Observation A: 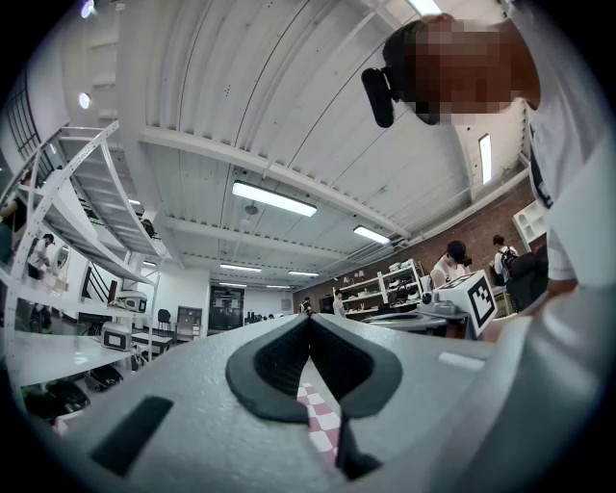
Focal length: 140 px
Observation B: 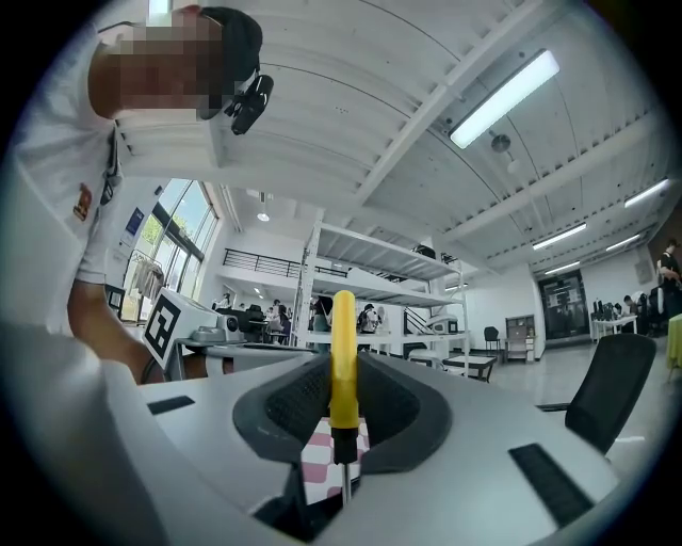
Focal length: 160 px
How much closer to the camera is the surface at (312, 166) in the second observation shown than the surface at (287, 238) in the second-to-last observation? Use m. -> 1.7 meters
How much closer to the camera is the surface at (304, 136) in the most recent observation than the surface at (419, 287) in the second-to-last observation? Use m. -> 1.5 meters
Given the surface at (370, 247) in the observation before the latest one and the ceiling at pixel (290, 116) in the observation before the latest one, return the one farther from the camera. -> the surface at (370, 247) in the observation before the latest one
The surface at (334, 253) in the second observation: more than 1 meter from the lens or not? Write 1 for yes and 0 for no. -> 1
